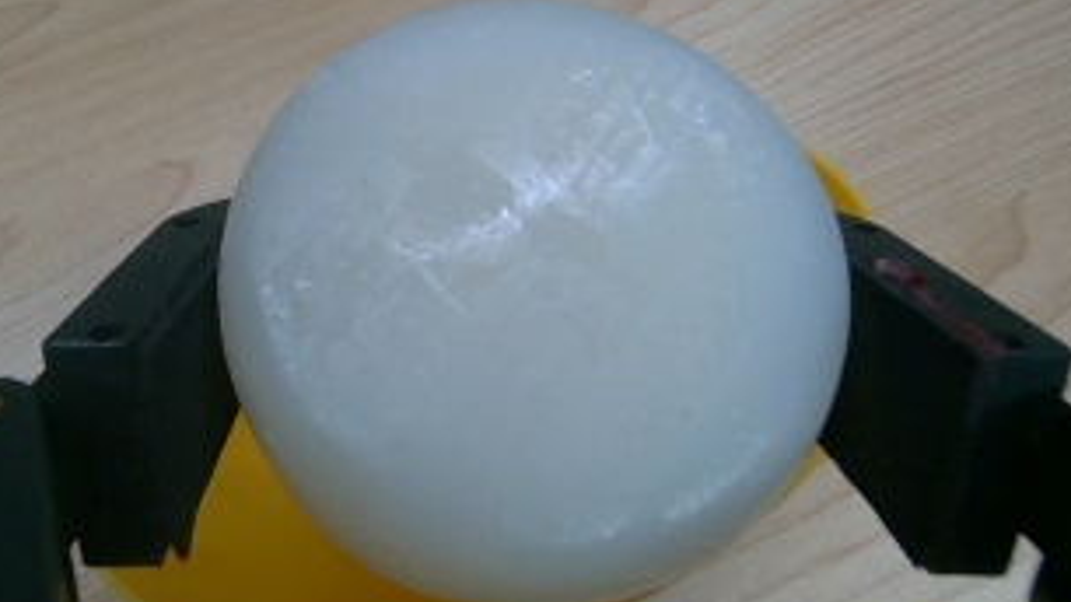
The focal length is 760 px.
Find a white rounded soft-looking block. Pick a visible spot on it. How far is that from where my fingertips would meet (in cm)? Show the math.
Where the fingertips would meet: pixel (502, 257), depth ≈ 11.4 cm
White rounded soft-looking block: pixel (537, 295), depth ≈ 7.2 cm
Forward = object depth − fingertip depth = 7.2 − 11.4 = -4.2 cm
Right of the fingertips ≈ 0.0 cm
Down from the fingertips ≈ 0.1 cm
Total distance = √(forward² + right² + down²) = √((-4.2)² + 0.0² + 0.1²) = 4.2 cm
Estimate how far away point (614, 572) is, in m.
0.067
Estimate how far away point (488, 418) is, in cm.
6.9
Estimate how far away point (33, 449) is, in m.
0.060
